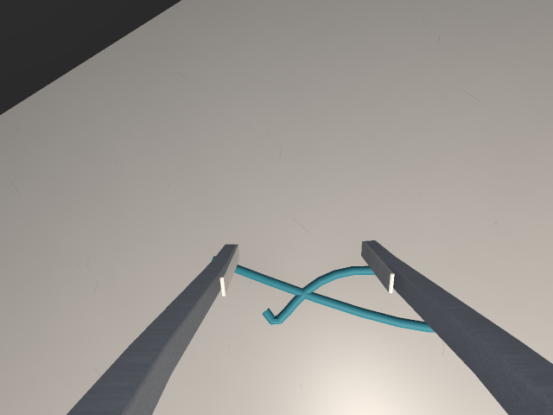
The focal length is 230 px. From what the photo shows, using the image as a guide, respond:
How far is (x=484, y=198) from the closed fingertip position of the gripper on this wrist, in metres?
0.131

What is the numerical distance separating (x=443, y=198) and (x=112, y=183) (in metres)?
0.246

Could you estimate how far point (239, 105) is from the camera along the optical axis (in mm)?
188

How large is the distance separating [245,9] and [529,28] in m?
0.236

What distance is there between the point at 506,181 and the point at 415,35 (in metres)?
0.137

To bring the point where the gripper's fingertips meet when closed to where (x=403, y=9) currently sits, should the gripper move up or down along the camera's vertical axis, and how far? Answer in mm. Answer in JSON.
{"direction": "up", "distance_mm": 200}

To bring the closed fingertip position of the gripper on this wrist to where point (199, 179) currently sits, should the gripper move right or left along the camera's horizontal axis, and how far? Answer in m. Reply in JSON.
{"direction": "left", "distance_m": 0.075}

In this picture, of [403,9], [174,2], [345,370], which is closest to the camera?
[345,370]

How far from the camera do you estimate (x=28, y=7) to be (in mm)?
312

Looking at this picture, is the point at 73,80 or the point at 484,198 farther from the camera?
the point at 73,80

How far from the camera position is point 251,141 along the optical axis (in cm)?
18.0

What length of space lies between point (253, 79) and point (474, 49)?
18.0 cm

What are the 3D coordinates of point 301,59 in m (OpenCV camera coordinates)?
(0.021, -0.126, 0.194)

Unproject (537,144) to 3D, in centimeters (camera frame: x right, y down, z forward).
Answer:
(18.5, -4.4, 16.3)

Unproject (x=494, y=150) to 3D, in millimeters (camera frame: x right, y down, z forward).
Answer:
(156, -40, 164)

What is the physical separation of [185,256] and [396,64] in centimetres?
22.3

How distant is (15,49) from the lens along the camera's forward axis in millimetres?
336

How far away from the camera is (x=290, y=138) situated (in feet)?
0.585

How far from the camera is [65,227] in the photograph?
175 mm

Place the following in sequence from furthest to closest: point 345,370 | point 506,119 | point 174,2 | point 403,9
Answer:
point 174,2 > point 403,9 > point 506,119 > point 345,370

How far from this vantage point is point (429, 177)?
16.3 cm

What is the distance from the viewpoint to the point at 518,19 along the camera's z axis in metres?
0.187

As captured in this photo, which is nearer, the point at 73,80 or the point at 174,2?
the point at 73,80

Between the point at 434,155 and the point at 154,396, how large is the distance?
20.3 centimetres

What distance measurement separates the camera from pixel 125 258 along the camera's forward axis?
6.54 inches

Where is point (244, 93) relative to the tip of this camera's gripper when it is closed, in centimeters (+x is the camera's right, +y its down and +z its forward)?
(-4.2, -12.3, 3.8)

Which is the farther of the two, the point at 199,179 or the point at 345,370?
the point at 199,179
